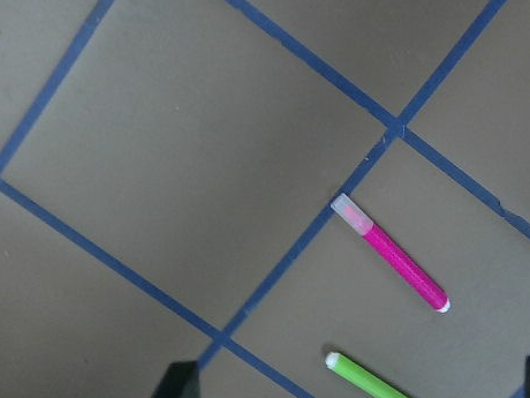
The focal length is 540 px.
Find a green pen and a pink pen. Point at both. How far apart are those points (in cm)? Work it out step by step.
Green pen: at (338, 362), depth ≈ 46.5 cm
Pink pen: at (377, 238), depth ≈ 43.9 cm
Gap in the image plane ≈ 11.5 cm
Depth gap = 46.5 - 43.9 = 2.6 cm
Straight-line distance = √(gap in the image plane² + depth gap²) = √(11.5² + 2.6²) = 11.8 cm
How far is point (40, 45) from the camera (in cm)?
42.3
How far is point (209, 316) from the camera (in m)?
0.471
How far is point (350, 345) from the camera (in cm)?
47.4
